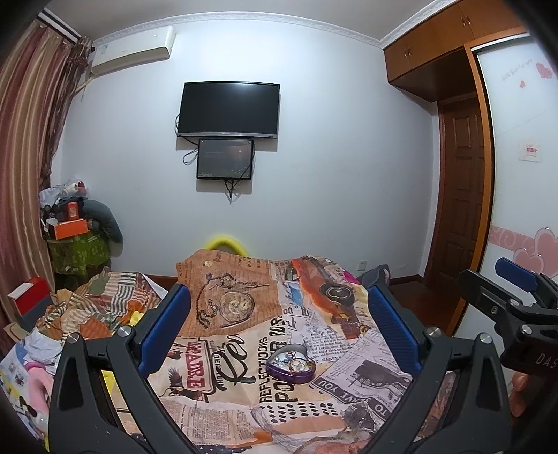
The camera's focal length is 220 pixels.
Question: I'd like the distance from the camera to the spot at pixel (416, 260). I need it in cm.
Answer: I'd estimate 201.9 centimetres.

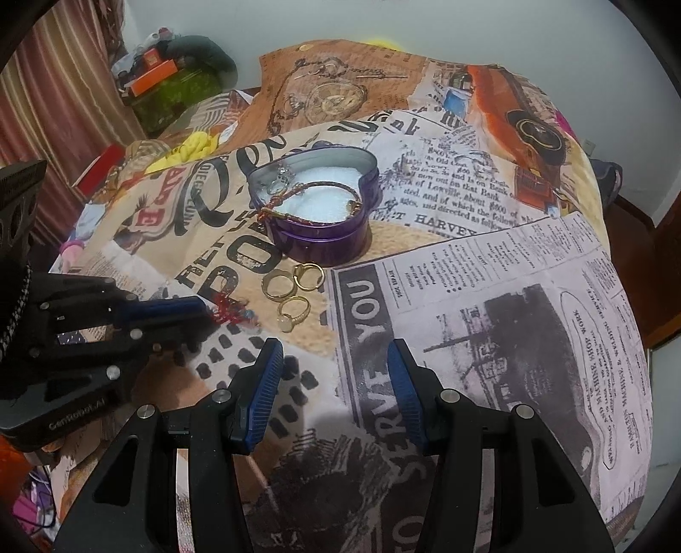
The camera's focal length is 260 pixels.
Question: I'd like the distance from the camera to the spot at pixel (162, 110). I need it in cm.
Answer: I'd estimate 105.1 centimetres.

